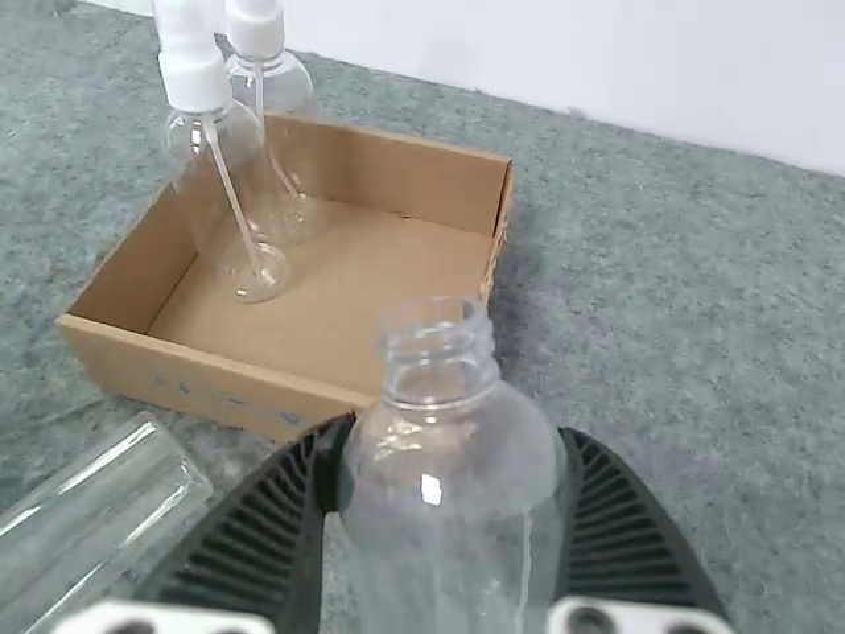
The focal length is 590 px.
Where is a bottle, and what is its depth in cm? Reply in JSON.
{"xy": [456, 476], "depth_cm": 10.5}
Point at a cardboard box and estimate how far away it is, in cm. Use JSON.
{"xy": [388, 210], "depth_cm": 35.0}
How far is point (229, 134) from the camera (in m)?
0.237
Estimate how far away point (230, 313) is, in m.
0.299
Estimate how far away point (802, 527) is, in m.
0.259
